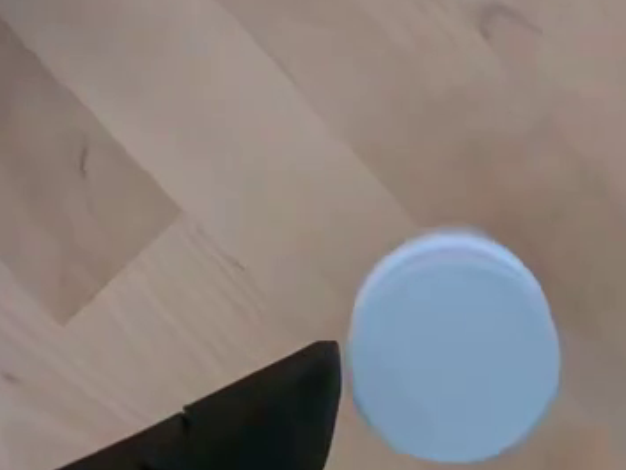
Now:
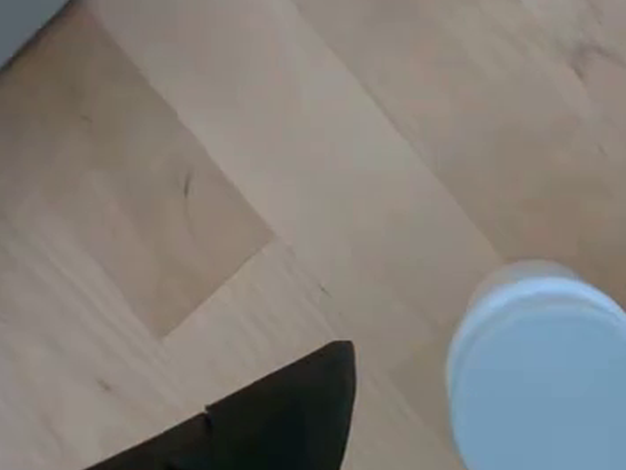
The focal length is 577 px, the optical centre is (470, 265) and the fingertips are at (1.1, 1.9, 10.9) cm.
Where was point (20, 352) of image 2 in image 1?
out of view
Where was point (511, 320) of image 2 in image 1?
[410, 275]
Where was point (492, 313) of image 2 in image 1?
[392, 268]
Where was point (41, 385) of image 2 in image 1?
out of view
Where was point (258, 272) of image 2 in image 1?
[166, 250]
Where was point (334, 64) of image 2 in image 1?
[234, 31]
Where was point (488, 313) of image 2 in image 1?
[389, 269]
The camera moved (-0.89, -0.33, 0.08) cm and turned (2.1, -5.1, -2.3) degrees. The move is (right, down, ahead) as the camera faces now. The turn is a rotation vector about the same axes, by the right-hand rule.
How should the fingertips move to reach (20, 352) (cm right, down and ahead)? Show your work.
In image 1: out of view, so can't triangulate
Depth ≈ 17.6 cm
Right of the camera ≈ -13.9 cm
Down from the camera ≈ 2.7 cm
From the fingertips = (right, down, depth) − fingertips = (-13.9, 2.7, 17.6) − (1.1, 1.9, 10.9) = (-15.0, 0.8, 6.7) cm
Is that point where the fingertips would close? no
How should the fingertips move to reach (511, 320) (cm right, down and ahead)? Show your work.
In image 1: (410, 275)
Lens distortion: small
With the camera's turn undone = (410, 275) rotated by (-2.1, 5.1, 2.3) degrees = (461, 295)
Parallax in x = 461 − 511 = -50 px
Pixels from centre = 461 − 470 = -9 px
Depth = (focal length × move right − pixels from centre × move ahead) ÷ parallax = (577 × (-0.89) − (-9) × 0.08) ÷ (-50) = (-513.53 − (-0.72)) ÷ (-50) = -512.81 ÷ (-50) = 10.3 cm
Right of the camera = (x − centre x) × depth ÷ focal length = (511 − 470) × 10.3 ÷ 577 = 0.7 cm
Down from the camera = (y − centre y) × depth ÷ focal length = (320 − 265) × 10.3 ÷ 577 = 1.0 cm
From the fingertips = (right, down, depth) − fingertips = (0.7, 1.0, 10.3) − (1.1, 1.9, 10.9) = (-0.4, -0.9, -0.6) cm
Is that point where the fingertips would close? maybe
